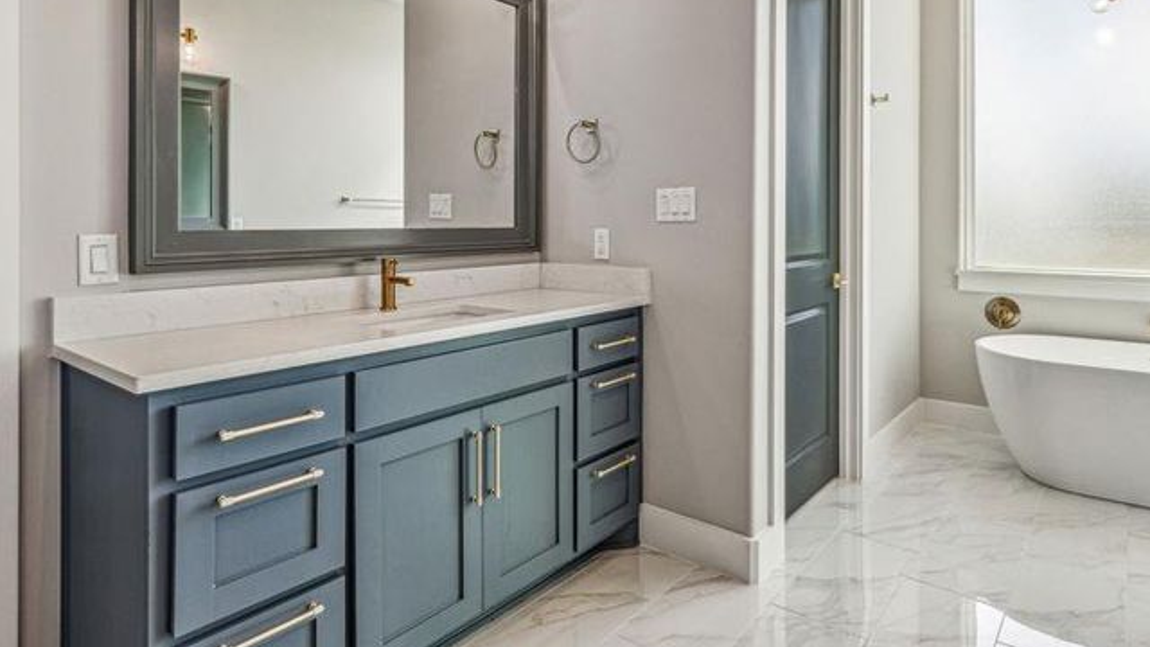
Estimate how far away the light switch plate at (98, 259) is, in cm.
155.6
